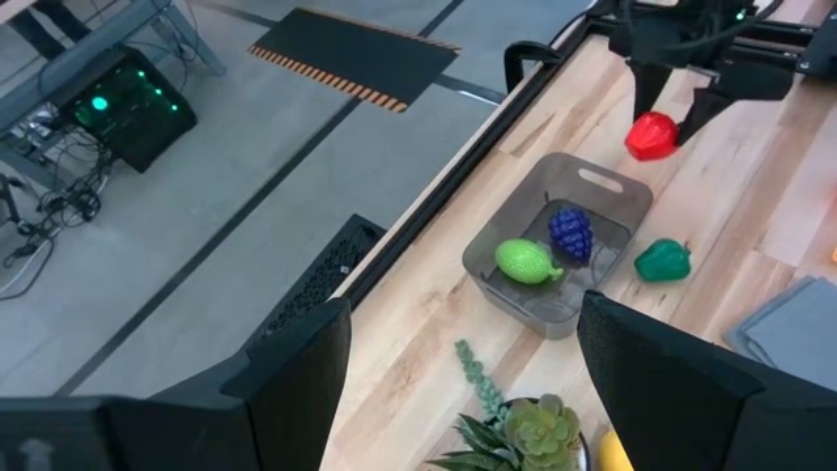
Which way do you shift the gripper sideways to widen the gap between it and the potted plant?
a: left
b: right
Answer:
a
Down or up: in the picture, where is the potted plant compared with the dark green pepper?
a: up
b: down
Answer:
b
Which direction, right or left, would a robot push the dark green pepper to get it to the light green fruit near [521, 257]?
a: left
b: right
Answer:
a
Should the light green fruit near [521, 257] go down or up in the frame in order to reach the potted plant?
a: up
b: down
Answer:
b
